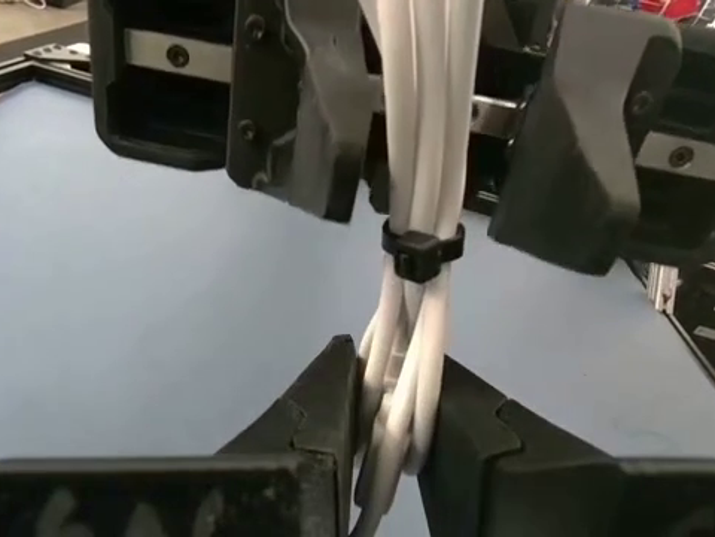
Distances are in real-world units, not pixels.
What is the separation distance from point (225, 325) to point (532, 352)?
0.838 ft

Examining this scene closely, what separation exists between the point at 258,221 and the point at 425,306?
1.280 ft

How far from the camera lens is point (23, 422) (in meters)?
0.24

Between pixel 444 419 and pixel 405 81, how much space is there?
0.177 feet

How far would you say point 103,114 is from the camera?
130 millimetres

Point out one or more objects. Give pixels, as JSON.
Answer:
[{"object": "black tie", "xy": [422, 249]}]

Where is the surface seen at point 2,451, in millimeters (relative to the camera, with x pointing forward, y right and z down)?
(223, -172, 88)

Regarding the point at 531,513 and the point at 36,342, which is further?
the point at 36,342

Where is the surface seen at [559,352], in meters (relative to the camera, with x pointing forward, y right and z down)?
(0.427, 0.176, 0.074)

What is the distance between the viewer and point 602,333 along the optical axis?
473mm

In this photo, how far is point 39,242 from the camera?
1.133ft

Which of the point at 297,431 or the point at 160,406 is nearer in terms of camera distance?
the point at 297,431

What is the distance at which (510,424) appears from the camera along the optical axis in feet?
0.22

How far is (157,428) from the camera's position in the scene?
0.26 m

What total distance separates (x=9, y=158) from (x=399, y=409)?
482 mm

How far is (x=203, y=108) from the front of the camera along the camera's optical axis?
5.23 inches

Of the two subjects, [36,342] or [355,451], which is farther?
[36,342]

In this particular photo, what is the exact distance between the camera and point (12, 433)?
0.23 meters
